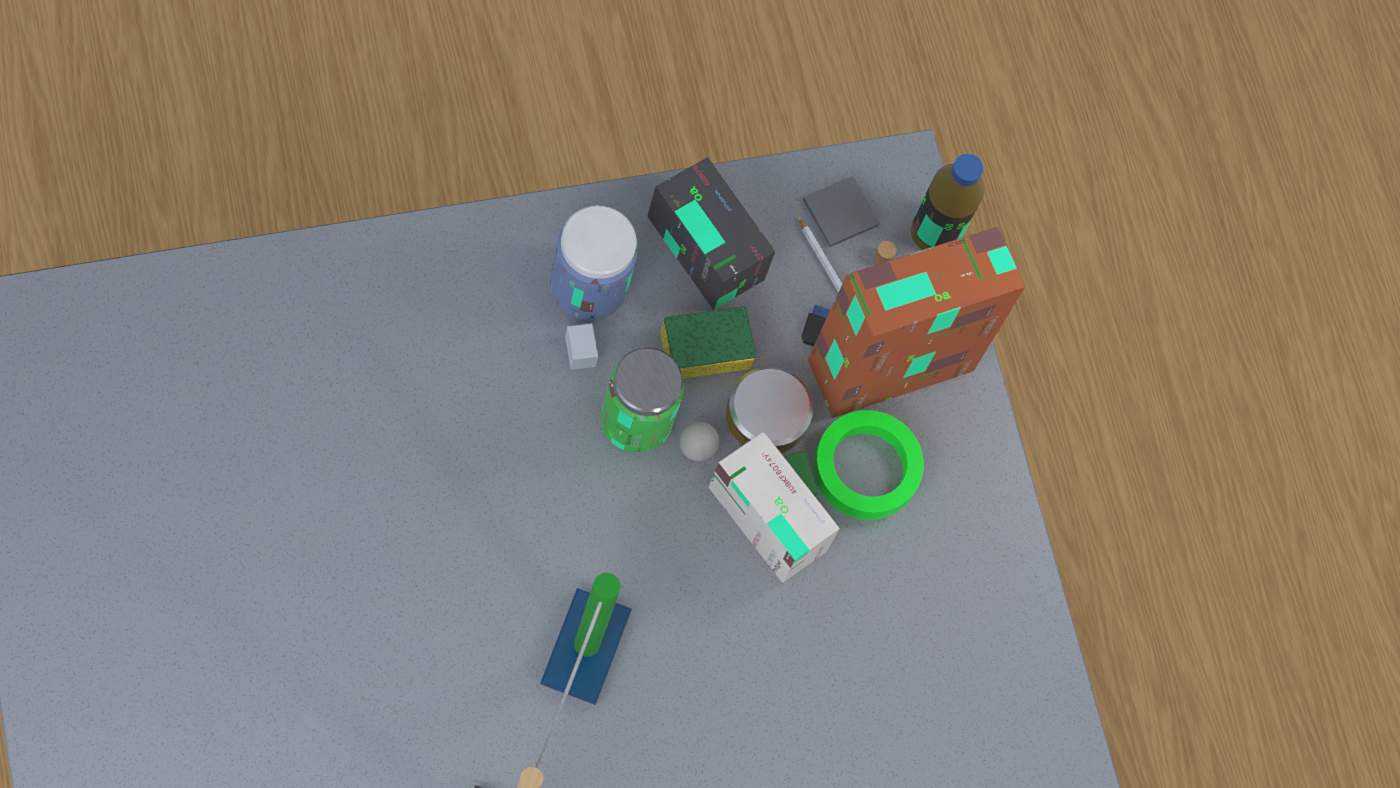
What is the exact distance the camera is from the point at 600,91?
147.12 inches

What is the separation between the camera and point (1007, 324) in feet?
12.116

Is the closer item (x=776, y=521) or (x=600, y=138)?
(x=776, y=521)

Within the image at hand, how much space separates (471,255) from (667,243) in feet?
0.665

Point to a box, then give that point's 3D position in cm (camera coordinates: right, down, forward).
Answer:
(914, 321), at (20.3, -6.9, 264.8)

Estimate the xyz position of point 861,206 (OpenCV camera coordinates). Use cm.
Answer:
(16.9, -19.6, 292.7)

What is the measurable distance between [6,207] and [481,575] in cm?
114.5

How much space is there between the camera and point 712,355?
110.73 inches

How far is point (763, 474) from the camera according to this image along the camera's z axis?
107.54 inches

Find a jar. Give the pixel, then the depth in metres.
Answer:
(593,263), 2.740 metres

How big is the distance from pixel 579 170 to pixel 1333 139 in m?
1.049

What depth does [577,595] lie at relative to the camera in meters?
2.728

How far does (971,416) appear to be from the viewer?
2.867 m

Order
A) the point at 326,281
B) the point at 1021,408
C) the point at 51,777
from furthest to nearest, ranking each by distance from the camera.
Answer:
the point at 1021,408
the point at 326,281
the point at 51,777

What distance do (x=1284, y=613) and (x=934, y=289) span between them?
1141 millimetres

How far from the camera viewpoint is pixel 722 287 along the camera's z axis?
2817 mm

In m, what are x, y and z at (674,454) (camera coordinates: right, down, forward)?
(-0.026, 0.061, 2.810)

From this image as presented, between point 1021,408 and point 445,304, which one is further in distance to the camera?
point 1021,408

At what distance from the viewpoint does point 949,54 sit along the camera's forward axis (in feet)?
12.554
